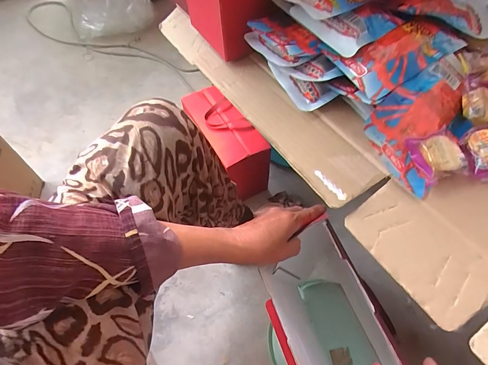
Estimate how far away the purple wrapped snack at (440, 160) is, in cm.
32.7
